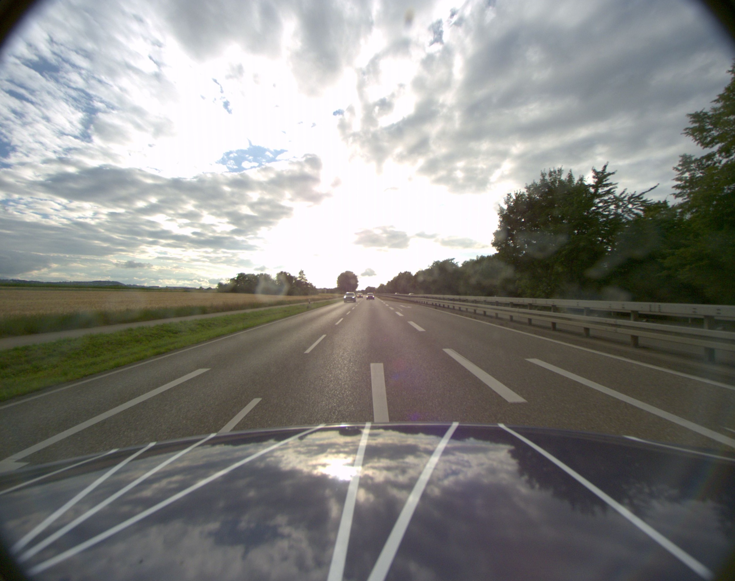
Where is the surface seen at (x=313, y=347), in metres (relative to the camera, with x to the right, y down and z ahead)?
(-1.72, 1.67, 7.96)

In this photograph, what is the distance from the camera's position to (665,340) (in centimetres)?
510

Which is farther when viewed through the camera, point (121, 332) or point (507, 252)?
point (507, 252)

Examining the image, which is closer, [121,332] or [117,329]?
[121,332]

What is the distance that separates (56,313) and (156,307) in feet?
19.6

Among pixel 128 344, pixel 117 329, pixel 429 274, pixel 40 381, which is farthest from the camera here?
pixel 429 274

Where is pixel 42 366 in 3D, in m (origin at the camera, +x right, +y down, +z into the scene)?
(-9.42, 2.12, 7.46)

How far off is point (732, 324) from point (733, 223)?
46.1 ft

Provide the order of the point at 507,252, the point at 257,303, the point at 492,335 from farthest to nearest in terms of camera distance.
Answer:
the point at 257,303 > the point at 507,252 > the point at 492,335

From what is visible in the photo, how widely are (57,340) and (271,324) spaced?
801 centimetres

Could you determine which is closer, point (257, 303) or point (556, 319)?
point (556, 319)

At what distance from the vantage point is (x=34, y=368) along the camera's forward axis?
727 cm

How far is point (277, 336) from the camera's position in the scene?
10226 mm

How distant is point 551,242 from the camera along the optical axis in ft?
73.0

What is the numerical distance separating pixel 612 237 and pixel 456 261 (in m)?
49.5

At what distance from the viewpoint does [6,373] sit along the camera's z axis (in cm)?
681

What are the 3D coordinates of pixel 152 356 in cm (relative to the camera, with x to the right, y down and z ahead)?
(-588, 172, 702)

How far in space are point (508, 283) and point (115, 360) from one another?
5954 cm

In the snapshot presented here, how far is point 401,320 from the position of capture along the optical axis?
561 inches

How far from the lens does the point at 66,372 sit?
6632mm

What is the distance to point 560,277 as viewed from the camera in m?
26.2

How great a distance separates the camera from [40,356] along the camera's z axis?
309 inches

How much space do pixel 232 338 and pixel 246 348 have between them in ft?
7.53
